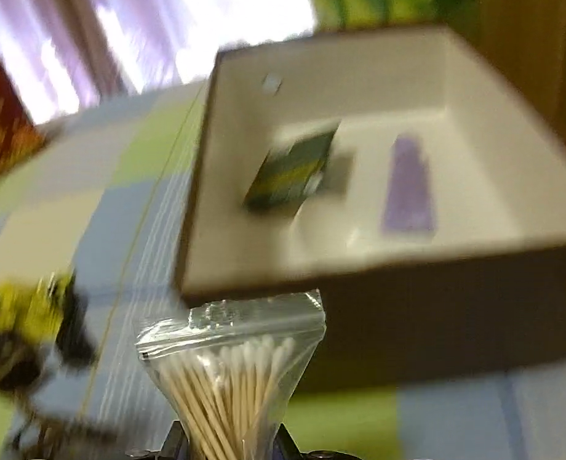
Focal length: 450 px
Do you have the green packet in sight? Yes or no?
yes
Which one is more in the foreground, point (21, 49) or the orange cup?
I can't spot any orange cup.
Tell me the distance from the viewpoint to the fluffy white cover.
I can't see the fluffy white cover here.
